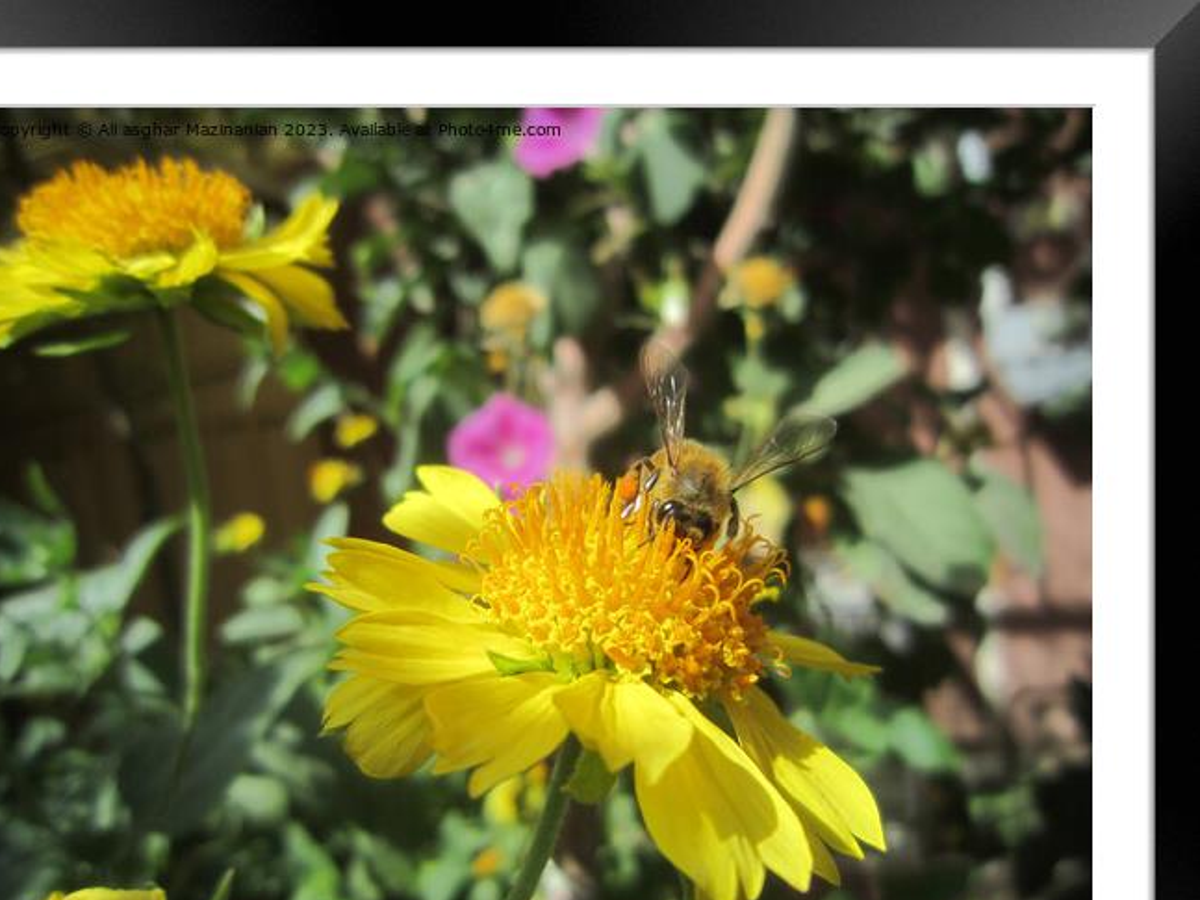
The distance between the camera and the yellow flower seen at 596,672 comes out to 8.5 cm.
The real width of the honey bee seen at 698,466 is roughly 1.3 cm.
